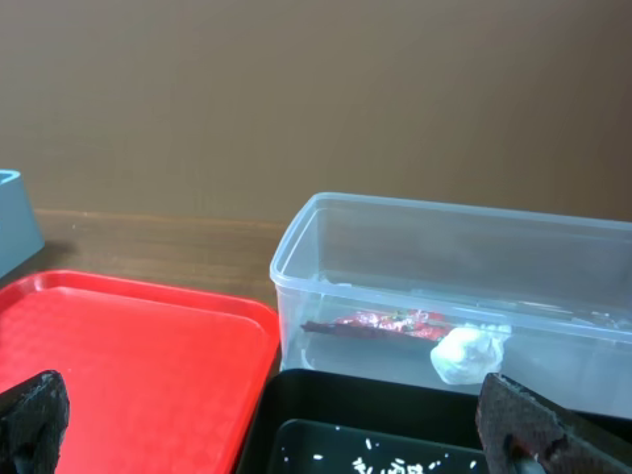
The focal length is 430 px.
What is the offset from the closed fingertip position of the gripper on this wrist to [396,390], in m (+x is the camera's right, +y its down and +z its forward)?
(0.065, 0.070, 0.205)

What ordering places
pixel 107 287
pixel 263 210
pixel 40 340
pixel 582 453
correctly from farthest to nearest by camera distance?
pixel 263 210, pixel 107 287, pixel 40 340, pixel 582 453

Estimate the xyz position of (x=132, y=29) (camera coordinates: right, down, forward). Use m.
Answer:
(-0.239, -0.271, 0.531)

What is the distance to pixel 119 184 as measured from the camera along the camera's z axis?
62.8 cm

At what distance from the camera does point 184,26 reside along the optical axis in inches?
20.72

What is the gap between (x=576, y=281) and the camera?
430 millimetres

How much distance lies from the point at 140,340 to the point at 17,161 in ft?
1.47

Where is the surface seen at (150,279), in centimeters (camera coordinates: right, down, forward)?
(-19.1, 4.9, 47.6)

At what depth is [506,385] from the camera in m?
0.09

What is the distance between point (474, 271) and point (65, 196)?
1.973ft

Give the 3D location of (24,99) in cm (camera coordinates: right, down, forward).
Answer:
(-42.6, -20.2, 58.0)

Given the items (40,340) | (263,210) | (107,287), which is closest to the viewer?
(40,340)

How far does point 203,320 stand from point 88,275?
145 millimetres

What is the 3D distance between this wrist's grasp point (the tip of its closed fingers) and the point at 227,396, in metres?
0.26

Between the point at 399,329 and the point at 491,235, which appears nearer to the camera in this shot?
the point at 399,329

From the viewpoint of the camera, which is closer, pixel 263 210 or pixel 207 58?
pixel 207 58

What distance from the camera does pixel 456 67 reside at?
52.9 centimetres

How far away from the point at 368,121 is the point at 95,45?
378 mm

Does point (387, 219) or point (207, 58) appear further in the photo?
point (207, 58)

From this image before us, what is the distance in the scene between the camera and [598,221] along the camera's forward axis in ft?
1.34

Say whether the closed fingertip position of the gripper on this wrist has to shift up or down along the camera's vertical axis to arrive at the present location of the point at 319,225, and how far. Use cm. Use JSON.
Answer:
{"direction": "up", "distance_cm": 4.6}

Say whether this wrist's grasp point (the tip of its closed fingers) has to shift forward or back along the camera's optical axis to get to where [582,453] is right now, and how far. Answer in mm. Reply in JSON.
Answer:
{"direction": "back", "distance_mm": 26}

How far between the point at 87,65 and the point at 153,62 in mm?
97

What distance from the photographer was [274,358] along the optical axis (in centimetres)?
36.2

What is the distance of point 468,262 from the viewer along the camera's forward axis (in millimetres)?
445

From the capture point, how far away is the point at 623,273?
1.368 feet
